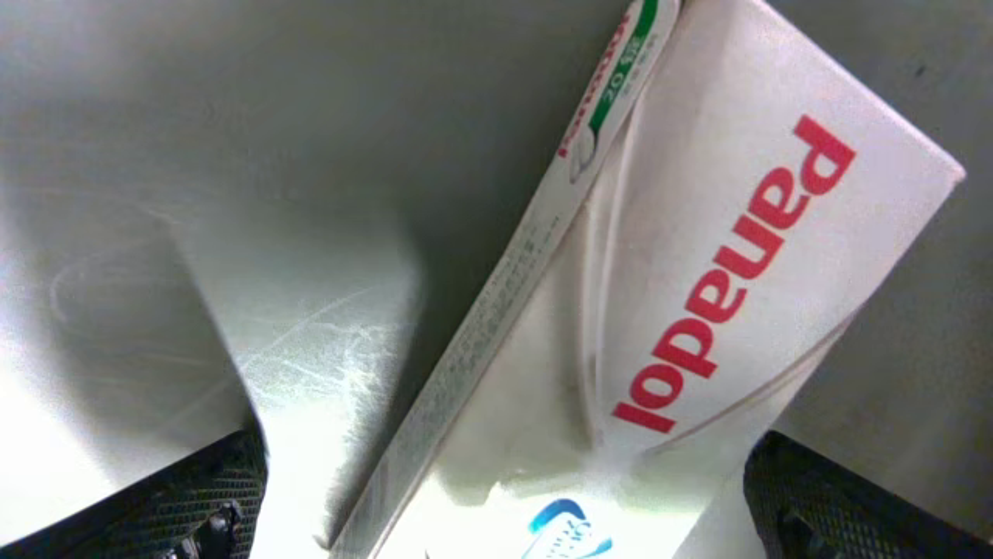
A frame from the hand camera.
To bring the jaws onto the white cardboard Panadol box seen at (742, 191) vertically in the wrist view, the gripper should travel 5.3cm up.
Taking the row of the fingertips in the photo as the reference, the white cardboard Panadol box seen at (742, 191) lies above it.
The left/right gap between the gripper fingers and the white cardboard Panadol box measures 3.3cm right.
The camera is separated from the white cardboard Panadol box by 6.7cm.
